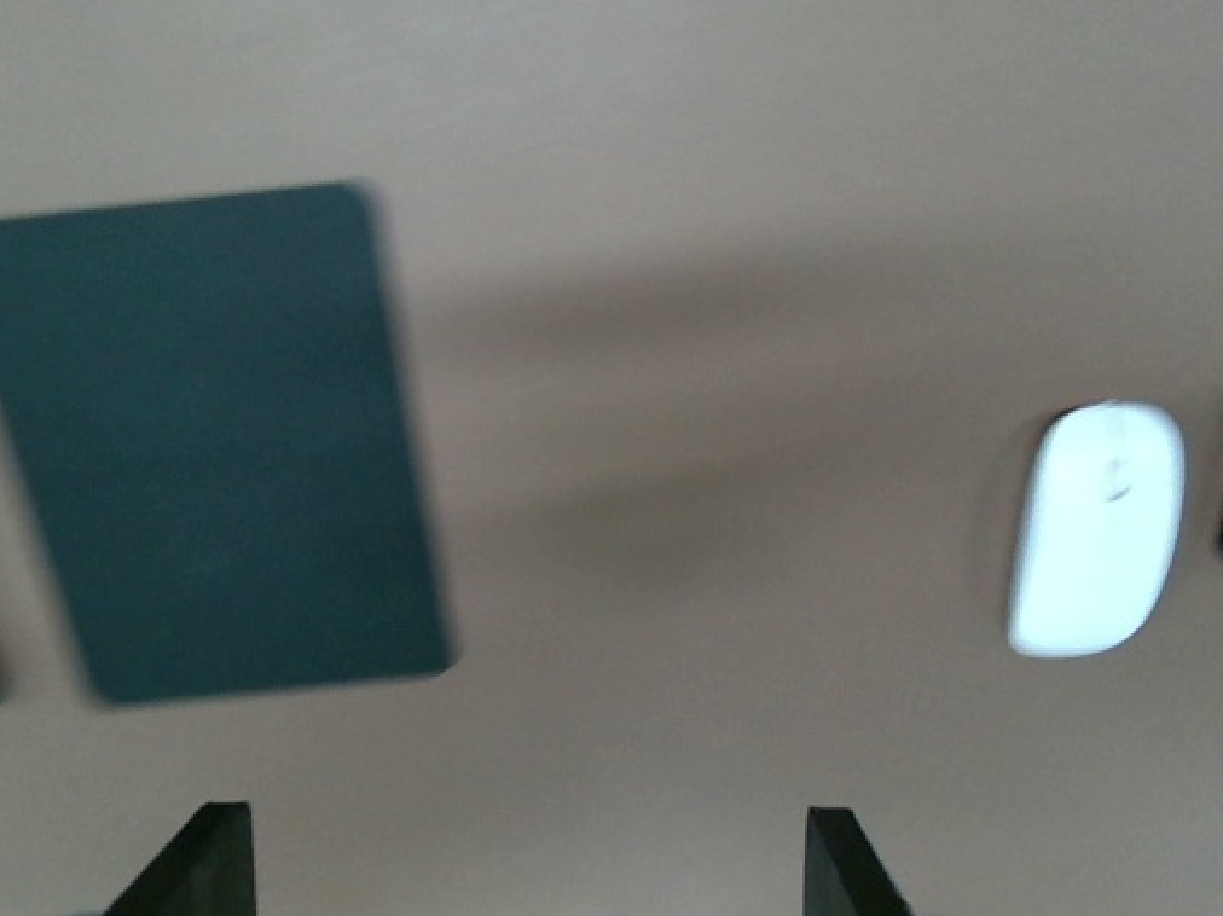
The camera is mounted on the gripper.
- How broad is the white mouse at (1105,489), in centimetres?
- Roughly 6.3 cm.
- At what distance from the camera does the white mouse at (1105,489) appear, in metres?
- It's about 0.379 m away.
